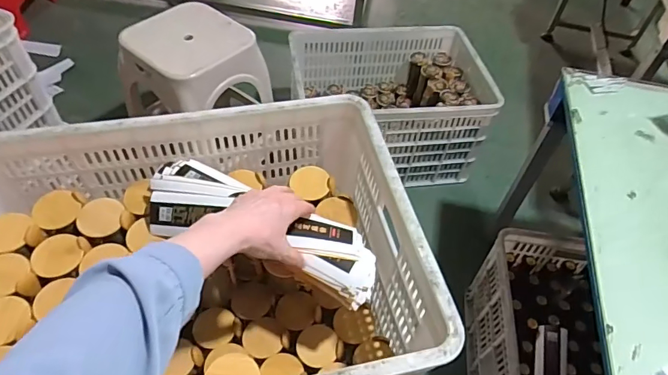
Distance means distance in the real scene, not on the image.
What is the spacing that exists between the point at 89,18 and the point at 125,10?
17.8 centimetres

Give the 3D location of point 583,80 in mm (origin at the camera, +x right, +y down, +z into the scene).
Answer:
(522, -224, 950)

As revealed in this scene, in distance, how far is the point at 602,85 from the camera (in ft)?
3.11

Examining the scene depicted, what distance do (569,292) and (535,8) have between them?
166.8 centimetres

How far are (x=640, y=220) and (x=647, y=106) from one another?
0.32 m

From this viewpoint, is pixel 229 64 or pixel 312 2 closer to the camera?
pixel 229 64

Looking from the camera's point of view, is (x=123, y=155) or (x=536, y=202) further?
(x=536, y=202)

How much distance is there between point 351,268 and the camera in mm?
599

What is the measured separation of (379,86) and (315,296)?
1027 mm

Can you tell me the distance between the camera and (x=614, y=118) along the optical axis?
887mm

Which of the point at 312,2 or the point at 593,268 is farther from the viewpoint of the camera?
the point at 312,2

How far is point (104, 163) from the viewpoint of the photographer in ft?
2.27

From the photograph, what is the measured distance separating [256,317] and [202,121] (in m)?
0.33

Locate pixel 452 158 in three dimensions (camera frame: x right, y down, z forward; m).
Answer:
(0.369, -0.091, 1.418)

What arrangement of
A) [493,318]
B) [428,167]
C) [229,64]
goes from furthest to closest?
[428,167], [229,64], [493,318]

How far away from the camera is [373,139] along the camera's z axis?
65.9 cm

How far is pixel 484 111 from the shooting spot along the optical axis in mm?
1300

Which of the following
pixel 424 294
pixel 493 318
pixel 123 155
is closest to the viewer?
pixel 424 294

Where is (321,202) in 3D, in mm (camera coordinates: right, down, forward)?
(-20, 24, 706)

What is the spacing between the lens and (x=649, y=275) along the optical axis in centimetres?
69.2

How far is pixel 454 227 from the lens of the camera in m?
1.40

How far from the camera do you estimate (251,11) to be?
1.88 m

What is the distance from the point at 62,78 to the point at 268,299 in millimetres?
1393
